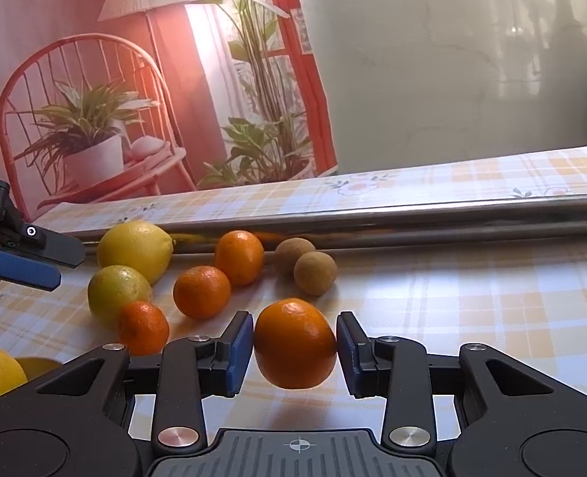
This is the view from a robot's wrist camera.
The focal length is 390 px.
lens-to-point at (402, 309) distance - 21 cm
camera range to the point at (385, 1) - 107 cm
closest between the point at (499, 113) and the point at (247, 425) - The point at (247, 425)
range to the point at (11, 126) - 63 cm
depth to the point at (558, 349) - 15 cm
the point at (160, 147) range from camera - 88 cm
